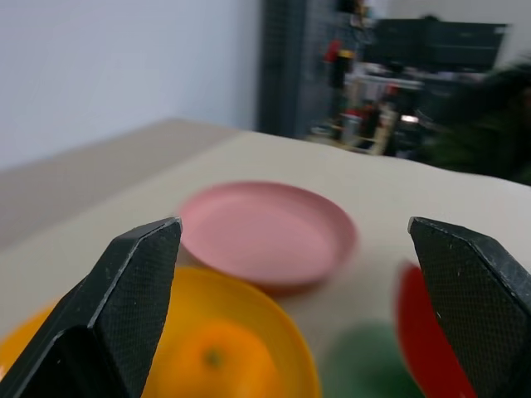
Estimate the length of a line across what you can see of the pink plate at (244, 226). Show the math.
True size ≈ 18.8 cm
Edges: (182, 208), (347, 256)
Size in pixels = √((347 - 182)² + (256 - 208)²) = 172 px
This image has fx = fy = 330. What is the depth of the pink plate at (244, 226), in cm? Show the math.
Distance from the camera = focal length · true size / size in pixels = 330 · 18.8 / 172 = 36.1 cm
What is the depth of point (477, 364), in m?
0.071
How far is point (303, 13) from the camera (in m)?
0.993
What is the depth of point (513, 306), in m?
0.061
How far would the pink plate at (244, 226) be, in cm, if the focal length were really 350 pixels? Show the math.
Distance from the camera = focal length · true size / size in pixels = 350 · 18.8 / 172 = 38.3 cm
